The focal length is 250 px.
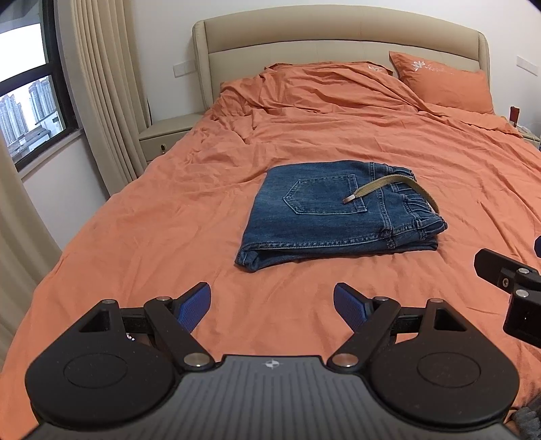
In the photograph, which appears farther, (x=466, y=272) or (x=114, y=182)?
(x=114, y=182)

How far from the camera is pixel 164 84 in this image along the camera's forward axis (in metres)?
1.503

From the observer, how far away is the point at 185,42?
130.5cm

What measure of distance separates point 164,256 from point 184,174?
305 millimetres

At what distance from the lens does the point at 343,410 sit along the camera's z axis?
0.042 meters

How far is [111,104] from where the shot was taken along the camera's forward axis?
3.662 ft

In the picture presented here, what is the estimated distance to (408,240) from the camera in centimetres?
35.8

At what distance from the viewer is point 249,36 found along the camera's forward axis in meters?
1.198

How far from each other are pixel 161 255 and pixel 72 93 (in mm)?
1281

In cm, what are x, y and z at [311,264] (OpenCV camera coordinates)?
(6.1, 5.8, 36.8)

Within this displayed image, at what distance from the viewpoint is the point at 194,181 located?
591 millimetres

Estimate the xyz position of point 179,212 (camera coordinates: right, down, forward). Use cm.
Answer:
(-18.6, -2.8, 49.5)

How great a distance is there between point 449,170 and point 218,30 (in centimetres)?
146.8

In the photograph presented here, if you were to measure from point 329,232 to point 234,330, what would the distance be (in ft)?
0.655

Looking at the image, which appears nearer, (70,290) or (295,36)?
(70,290)

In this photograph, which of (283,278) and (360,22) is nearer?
(283,278)

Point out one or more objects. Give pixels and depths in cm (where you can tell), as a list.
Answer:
- nightstand (166, 135): 140.4 cm
- bed (142, 217): 48.6 cm
- tan belt (382, 183): 43.3 cm
- orange pillow (443, 85): 97.9 cm
- beige headboard (337, 37): 114.4 cm
- dark-framed window (30, 85)

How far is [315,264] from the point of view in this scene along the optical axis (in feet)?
1.203
